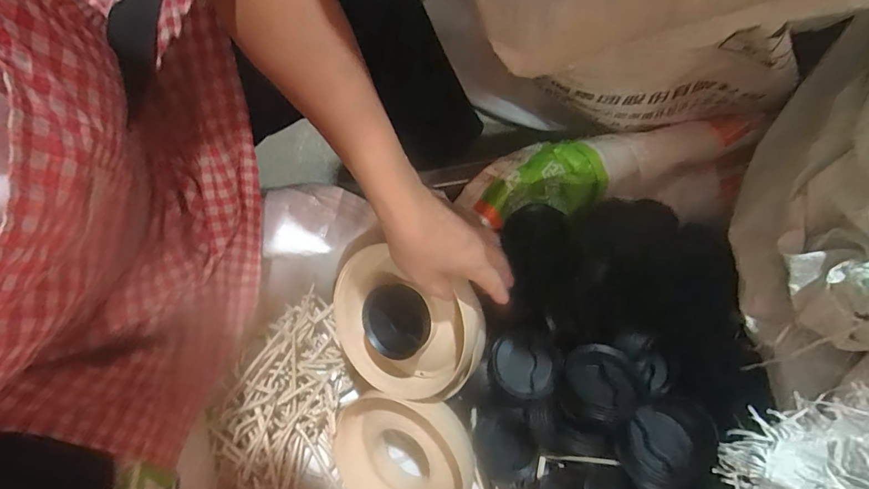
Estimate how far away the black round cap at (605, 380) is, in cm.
44.4
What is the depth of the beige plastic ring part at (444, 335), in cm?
45.4
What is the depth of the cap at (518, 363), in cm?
48.1
